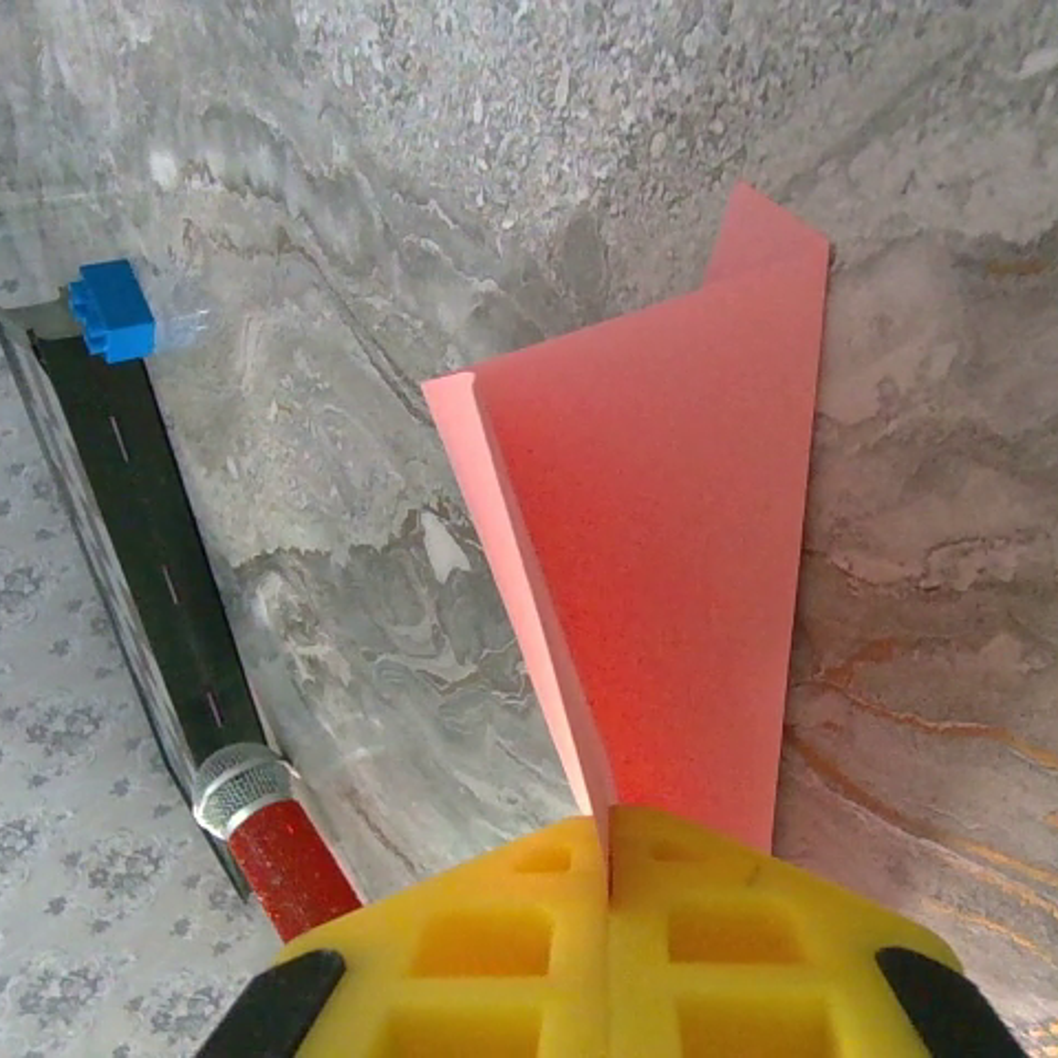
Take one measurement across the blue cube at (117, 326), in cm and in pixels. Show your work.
Actual size ≈ 4.1 cm
Endpoints: (92, 266), (131, 359)
Size in pixels = sqrt((131 - 92)^2 + (359 - 266)^2) = 101 px
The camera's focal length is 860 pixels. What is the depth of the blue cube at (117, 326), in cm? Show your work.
Depth = focal length * actual size / size in pixels = 860 * 4.1 / 101 = 34.9 cm
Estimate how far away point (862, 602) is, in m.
0.11
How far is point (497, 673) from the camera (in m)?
0.21
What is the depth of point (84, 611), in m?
0.65
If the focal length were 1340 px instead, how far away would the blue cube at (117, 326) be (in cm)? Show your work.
Depth = focal length * actual size / size in pixels = 1340 * 4.1 / 101 = 54.4 cm
